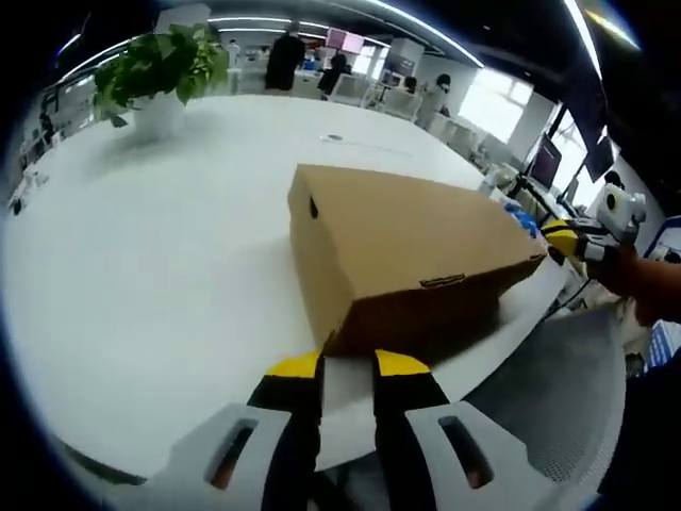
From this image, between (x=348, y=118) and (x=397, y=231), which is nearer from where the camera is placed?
(x=397, y=231)

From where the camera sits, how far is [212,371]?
137 millimetres

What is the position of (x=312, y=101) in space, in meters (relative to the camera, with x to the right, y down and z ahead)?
(-0.168, -0.700, 0.853)

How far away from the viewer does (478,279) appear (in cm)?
14.9

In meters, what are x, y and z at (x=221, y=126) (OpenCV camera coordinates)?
(-0.332, -0.333, 0.448)

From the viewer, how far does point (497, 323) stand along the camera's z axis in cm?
25.8

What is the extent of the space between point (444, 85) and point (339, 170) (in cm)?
398.2

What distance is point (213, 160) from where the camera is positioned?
329mm

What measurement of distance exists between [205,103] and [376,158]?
0.725m

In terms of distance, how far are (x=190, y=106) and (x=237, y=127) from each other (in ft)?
1.311

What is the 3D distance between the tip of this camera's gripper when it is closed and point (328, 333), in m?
0.024

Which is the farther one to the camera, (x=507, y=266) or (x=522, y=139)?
(x=522, y=139)

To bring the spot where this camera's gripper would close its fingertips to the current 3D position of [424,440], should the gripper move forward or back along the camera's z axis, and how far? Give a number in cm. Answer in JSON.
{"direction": "back", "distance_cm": 8.1}

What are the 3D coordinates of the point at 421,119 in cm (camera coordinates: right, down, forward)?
(121.9, -223.5, 312.6)

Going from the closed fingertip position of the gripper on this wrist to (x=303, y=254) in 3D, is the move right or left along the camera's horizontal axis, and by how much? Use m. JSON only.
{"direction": "left", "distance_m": 0.035}

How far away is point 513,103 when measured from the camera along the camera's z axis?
2986 mm

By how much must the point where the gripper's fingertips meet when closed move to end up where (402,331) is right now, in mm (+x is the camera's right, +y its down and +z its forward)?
(47, 14, 50)

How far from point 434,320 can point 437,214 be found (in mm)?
95

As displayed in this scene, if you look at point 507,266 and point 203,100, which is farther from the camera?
point 203,100

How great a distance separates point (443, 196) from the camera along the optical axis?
0.731 ft

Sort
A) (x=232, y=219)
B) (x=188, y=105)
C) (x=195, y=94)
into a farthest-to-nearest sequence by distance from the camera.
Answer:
(x=188, y=105) > (x=195, y=94) > (x=232, y=219)

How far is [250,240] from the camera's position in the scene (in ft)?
0.778

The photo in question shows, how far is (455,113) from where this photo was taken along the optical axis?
4.014 m

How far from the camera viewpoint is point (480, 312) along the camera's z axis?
0.263m

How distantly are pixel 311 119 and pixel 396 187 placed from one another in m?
0.581

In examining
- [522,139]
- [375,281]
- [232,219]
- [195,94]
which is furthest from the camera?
[522,139]

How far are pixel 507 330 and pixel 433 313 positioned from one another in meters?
0.197
